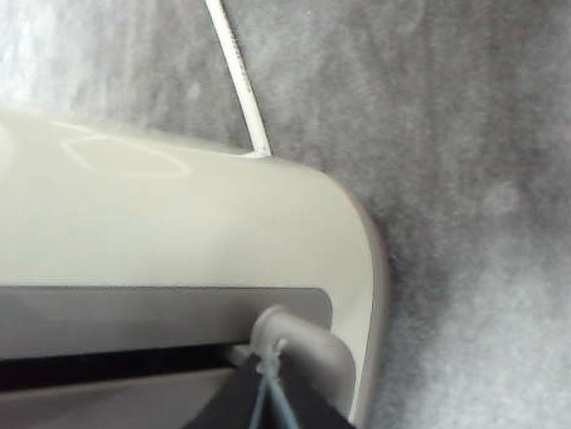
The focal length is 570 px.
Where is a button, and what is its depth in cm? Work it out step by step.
Location: (295, 343)
Edge pixels: (257, 318), (355, 385)
Span in pixels = sqrt((355 - 257)**2 + (385 - 318)**2) = 119 px
Real span ~ 3.0 cm
Depth = focal length * real span / span in pixels = 570 * 3.0 / 119 = 14.4 cm
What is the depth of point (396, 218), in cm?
20.3
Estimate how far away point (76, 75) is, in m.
0.40
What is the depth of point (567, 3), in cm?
16.2
